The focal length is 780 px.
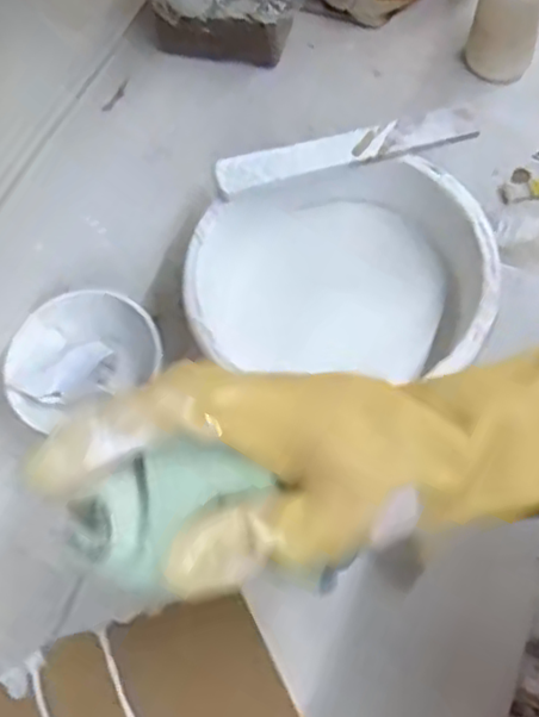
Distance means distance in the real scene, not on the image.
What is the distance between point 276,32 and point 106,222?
0.23 metres

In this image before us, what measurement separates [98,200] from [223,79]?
0.17 m

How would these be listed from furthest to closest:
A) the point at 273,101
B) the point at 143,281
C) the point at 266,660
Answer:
the point at 273,101
the point at 143,281
the point at 266,660

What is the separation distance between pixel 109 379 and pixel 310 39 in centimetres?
39.6

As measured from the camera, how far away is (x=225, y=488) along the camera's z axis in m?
0.28

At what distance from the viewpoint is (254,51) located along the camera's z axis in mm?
713

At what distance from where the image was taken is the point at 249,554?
0.28m

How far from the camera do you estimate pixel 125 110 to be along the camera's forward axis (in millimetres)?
727

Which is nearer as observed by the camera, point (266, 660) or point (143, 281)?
point (266, 660)

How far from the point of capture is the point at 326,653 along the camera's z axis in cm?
53.2

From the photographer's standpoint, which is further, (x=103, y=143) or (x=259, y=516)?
(x=103, y=143)

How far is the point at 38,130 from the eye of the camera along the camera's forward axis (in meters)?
0.73

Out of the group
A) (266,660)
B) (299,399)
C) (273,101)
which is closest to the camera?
(299,399)

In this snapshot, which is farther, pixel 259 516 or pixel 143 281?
pixel 143 281

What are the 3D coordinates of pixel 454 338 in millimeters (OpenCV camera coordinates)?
(136, -15, 564)

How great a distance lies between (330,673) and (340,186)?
341mm

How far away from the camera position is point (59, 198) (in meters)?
0.70

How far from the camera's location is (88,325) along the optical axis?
62.6 centimetres

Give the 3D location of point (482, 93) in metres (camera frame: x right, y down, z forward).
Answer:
(0.201, -0.250, 0.707)

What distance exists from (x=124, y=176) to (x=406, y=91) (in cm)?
27.9

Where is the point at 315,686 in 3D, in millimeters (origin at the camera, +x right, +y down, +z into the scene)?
(31, 215, 526)

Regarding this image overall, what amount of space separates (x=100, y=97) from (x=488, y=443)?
1.866 feet

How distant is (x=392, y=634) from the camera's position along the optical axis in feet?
1.76
